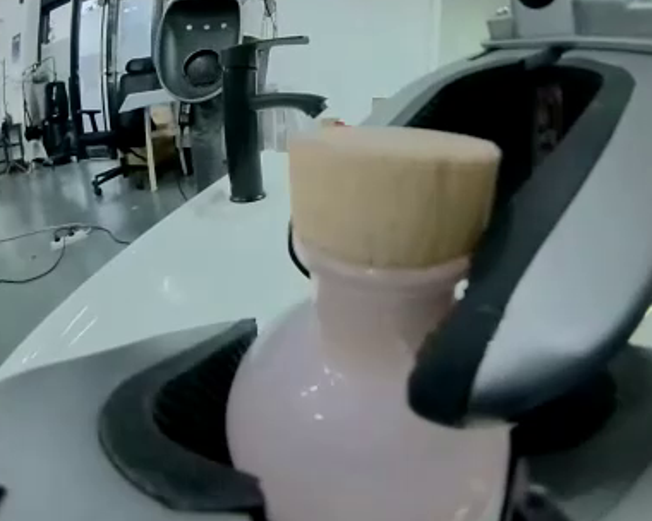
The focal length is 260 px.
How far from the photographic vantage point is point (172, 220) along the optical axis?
0.848 ft

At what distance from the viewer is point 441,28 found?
1.94 m

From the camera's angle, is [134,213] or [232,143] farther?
[134,213]

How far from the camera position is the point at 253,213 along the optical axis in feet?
0.95

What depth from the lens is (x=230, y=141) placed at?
279 mm

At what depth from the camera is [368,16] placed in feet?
6.14

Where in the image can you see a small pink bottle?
(364,443)

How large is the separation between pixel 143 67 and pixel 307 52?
1.68 m

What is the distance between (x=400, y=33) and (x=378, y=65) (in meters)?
0.45

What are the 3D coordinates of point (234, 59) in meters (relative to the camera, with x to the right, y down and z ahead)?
(-0.108, -0.205, 0.219)

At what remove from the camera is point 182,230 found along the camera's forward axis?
0.805 feet

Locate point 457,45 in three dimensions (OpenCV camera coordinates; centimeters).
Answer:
(147.1, -244.0, 204.5)

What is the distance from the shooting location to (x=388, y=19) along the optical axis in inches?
73.88

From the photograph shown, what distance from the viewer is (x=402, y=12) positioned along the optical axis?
181.9 cm

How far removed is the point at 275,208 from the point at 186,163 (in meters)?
2.52

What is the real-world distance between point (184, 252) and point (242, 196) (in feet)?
0.40
